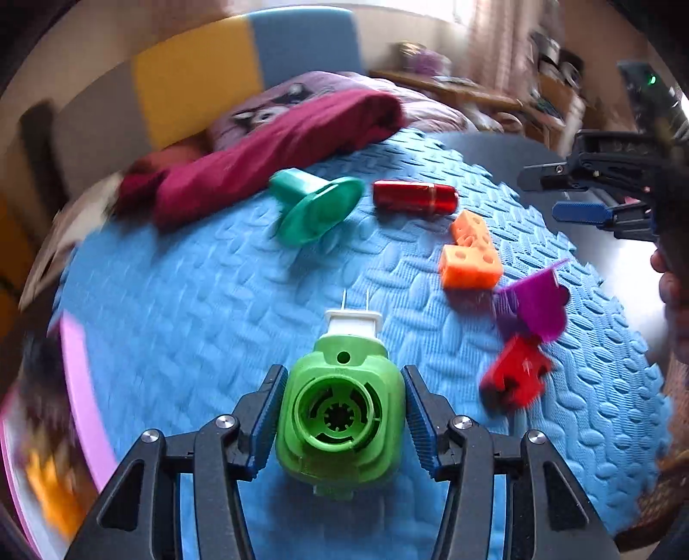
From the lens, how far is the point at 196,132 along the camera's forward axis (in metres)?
0.593

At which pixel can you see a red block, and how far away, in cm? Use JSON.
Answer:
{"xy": [515, 379], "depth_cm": 11.3}

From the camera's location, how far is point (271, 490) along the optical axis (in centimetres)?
10.2

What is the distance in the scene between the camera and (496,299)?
0.162 metres

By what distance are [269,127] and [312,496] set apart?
35.6 cm

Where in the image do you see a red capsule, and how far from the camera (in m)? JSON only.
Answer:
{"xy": [414, 198], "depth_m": 0.195}

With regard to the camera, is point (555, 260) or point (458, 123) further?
point (458, 123)

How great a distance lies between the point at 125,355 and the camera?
14.4 cm

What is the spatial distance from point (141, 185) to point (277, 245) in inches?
8.44

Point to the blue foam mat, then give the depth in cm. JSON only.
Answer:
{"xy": [194, 302], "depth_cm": 16.8}

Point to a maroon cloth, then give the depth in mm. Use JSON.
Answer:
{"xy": [267, 155], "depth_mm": 232}

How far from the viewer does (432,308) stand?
0.160 meters

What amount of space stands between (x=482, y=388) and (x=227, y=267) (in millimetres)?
189

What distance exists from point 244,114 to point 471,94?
76.4 centimetres

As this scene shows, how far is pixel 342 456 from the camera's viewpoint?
0.257 ft

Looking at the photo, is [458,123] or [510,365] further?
[458,123]

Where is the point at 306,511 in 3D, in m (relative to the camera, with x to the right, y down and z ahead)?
(-0.017, 0.101, 0.096)

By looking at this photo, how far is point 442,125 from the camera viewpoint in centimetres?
42.5

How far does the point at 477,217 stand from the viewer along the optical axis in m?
0.178

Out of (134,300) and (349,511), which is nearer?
(349,511)

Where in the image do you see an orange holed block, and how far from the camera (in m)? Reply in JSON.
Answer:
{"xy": [472, 252], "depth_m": 0.157}

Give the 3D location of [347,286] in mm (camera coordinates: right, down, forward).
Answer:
(3, -9, 171)

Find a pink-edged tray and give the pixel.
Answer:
(82, 388)
